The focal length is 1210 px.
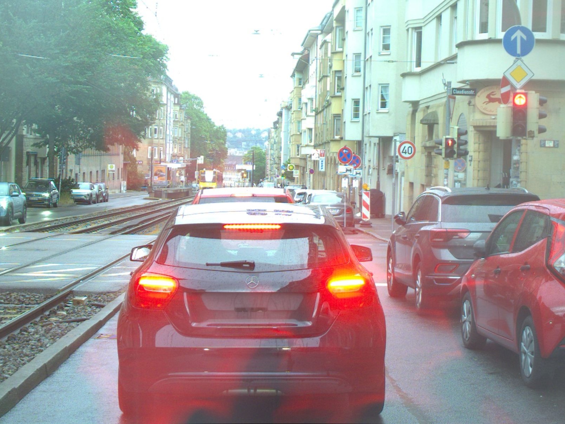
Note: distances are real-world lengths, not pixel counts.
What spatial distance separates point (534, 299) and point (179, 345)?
3188mm

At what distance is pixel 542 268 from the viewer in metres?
9.42

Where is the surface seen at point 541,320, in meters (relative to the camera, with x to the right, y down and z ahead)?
(1.97, 0.82, 9.21)

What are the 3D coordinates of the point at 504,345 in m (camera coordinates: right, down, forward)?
(1.93, 1.15, 10.50)

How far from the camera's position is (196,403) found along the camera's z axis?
783cm

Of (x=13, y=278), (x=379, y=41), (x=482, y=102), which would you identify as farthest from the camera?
(x=379, y=41)

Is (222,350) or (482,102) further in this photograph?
(482,102)

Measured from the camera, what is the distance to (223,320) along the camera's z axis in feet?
24.8

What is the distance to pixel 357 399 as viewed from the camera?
24.9 ft

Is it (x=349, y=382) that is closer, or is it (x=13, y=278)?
(x=349, y=382)

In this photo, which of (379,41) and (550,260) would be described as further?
(379,41)

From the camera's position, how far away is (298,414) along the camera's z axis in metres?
7.60

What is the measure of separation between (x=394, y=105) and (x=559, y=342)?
50586mm

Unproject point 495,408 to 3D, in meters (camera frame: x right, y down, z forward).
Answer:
(1.53, 1.40, 8.70)

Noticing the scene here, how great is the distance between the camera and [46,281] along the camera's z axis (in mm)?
17922

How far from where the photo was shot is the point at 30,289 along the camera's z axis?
1704 cm

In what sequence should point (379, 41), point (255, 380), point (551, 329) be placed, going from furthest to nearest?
1. point (379, 41)
2. point (551, 329)
3. point (255, 380)

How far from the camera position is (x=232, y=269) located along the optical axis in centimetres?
760

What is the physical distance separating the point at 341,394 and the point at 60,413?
201 cm

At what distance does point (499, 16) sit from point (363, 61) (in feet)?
127

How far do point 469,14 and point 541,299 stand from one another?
3155 centimetres

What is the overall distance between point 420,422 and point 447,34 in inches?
1498

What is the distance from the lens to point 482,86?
120ft
